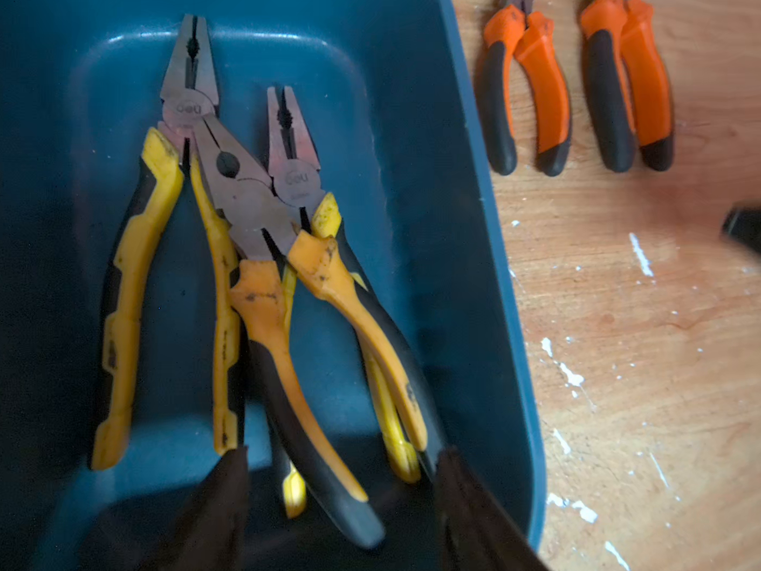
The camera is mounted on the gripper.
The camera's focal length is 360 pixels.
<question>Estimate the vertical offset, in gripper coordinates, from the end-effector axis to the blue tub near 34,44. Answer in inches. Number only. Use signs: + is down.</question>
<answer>-3.7</answer>
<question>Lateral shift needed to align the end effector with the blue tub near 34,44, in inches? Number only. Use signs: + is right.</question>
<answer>-4.4</answer>
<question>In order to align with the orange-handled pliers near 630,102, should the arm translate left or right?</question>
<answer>right</answer>
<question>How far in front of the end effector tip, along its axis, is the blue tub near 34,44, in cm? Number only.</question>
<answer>9.0</answer>
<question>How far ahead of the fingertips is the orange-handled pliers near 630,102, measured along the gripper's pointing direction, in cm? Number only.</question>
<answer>18.5</answer>
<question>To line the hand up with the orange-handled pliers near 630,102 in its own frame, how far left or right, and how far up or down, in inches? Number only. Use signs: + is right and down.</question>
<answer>7.4, -2.7</answer>
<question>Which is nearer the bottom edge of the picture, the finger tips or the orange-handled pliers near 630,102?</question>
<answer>the finger tips</answer>
